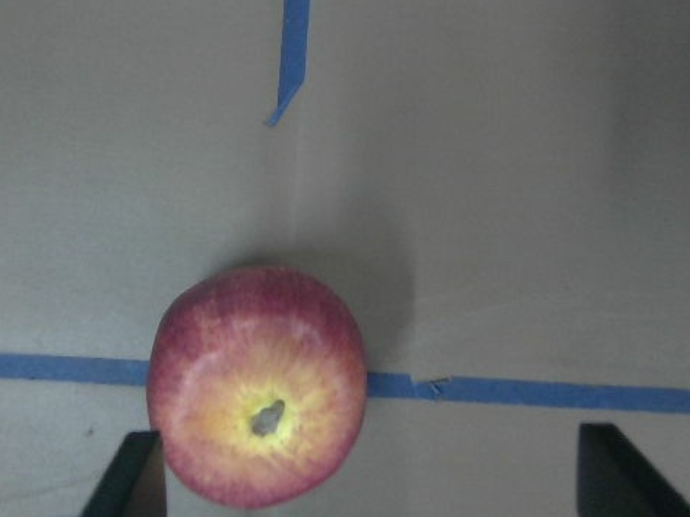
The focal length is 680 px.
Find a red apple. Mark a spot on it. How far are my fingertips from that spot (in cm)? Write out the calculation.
Where the fingertips would meet: at (365, 441), depth ~ 16.0 cm
Red apple: at (256, 376), depth ~ 20.7 cm
Ahead = object depth - fingertip depth = 20.7 - 16.0 = 4.7 cm
Right of the fingertips ~ -3.0 cm
Down from the fingertips ~ -0.3 cm
Total distance = sqrt(ahead**2 + right**2 + down**2) = sqrt(4.7**2 + (-3.0)**2 + (-0.3)**2) = 5.6 cm
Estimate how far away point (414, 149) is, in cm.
26.7
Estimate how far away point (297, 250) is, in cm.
26.7
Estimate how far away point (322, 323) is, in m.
0.218
